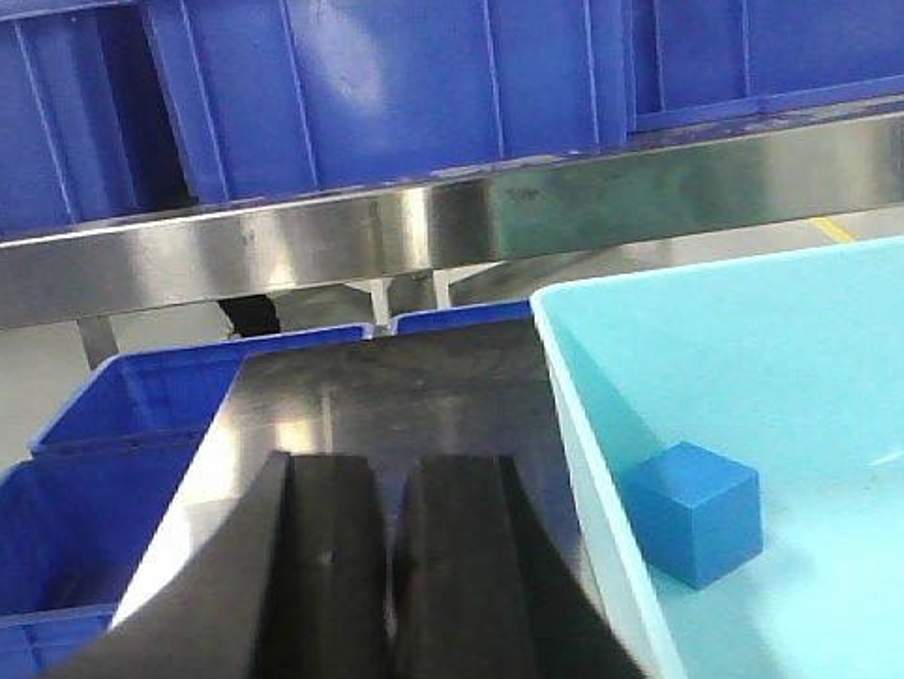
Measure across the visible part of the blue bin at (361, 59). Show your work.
Real size ≈ 32.6 cm
Opposite edges: (163, 91), (626, 18)
Apparent size = sqrt((626 - 163)^2 + (91 - 18)^2) = 469 px
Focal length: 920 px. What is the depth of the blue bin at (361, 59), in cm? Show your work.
Distance = focal length * real size / apparent size = 920 * 32.6 / 469 = 63.9 cm
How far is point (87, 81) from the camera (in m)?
0.646
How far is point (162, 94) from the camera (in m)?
0.738
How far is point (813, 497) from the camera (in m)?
0.374
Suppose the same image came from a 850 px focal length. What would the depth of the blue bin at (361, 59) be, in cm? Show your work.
Distance = focal length * real size / apparent size = 850 * 32.6 / 469 = 59.1 cm
